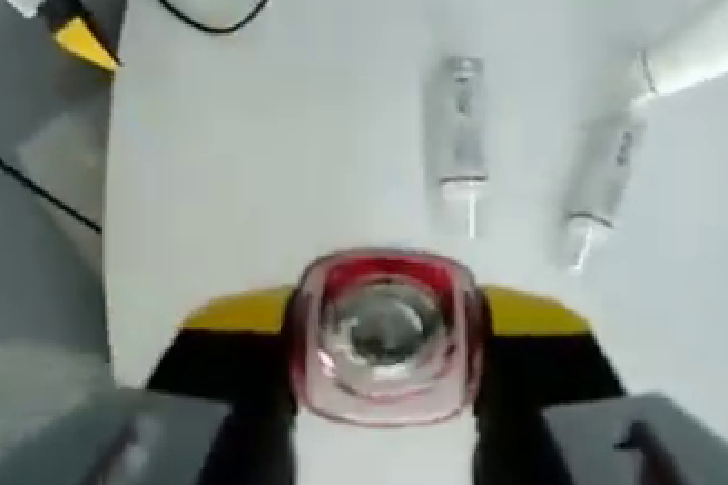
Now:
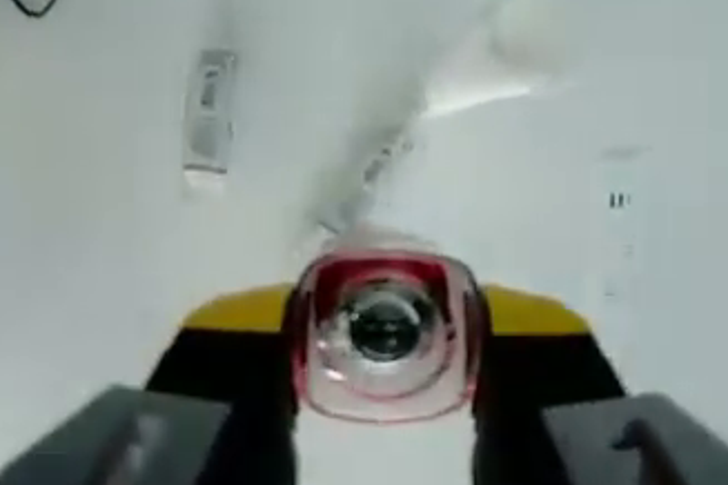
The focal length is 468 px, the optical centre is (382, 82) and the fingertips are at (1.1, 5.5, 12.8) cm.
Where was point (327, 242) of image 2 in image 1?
[587, 236]
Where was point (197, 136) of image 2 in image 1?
[459, 145]
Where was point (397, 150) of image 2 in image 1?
[634, 133]
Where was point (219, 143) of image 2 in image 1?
[483, 148]
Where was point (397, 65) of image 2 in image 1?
[605, 61]
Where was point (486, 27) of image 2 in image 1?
out of view
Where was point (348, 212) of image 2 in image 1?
[612, 199]
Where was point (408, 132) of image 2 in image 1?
[633, 117]
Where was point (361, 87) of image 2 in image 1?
[579, 84]
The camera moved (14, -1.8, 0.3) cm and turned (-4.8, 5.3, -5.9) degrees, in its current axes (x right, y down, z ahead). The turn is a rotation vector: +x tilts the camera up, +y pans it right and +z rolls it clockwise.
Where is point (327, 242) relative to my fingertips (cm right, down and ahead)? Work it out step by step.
Match in image 1: (587, 236)
Lens distortion: too large to triangulate
Depth: about 31.3 cm
Right of the camera: about -3.9 cm
Down from the camera: about 11.2 cm
From the fingertips = (right, down, depth) - fingertips = (-3.9, 11.2, 31.3) - (1.1, 5.5, 12.8) = (-5.0, 5.7, 18.5) cm
Would closing now pinch that exact spot? no
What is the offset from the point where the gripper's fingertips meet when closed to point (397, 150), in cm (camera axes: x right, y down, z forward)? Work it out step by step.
Match in image 1: (634, 133)
Lens distortion: too large to triangulate
Depth: about 31.3 cm
Right of the camera = (x - centre x) * depth / focal length = (397 - 382) * 31.3 / 468 = 1.0 cm
Down from the camera = (y - centre y) * depth / focal length = (150 - 82) * 31.3 / 468 = 4.5 cm
From the fingertips = (right, down, depth) - fingertips = (1.0, 4.5, 31.3) - (1.1, 5.5, 12.8) = (-0.1, -1.0, 18.5) cm
Would closing now pinch that exact spot? no
